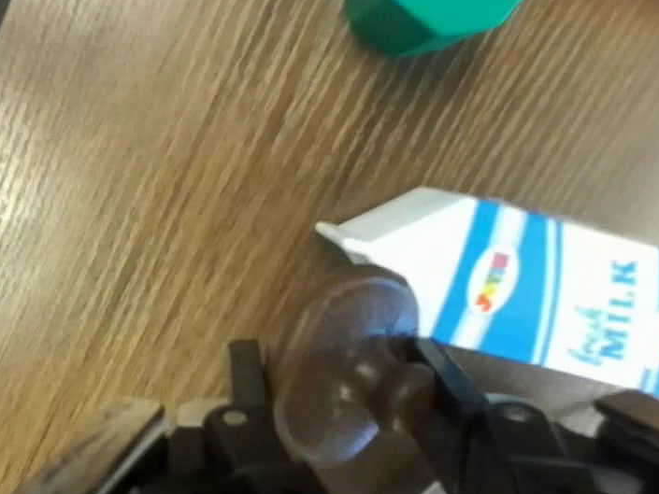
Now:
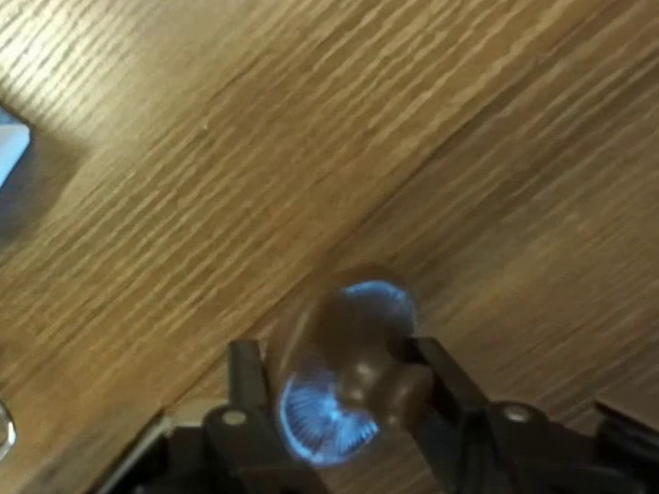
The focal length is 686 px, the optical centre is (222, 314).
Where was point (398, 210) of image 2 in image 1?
out of view
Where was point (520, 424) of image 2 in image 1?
on the gripper
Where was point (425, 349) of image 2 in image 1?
on the gripper
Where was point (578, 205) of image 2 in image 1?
out of view
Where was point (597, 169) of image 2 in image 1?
out of view
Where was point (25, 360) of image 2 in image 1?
hidden
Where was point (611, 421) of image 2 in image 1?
on the gripper
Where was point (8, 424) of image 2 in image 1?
out of view
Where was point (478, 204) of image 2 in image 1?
out of view
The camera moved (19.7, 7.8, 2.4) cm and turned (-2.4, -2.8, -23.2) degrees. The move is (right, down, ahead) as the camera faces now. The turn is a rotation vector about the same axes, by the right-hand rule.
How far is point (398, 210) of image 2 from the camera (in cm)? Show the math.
Match in image 1: out of view, so can't triangulate
Estimated depth ≈ 19.2 cm
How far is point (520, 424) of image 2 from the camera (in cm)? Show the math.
Match in image 1: it moves with the camera, so can't triangulate
Estimated depth ≈ 12.5 cm
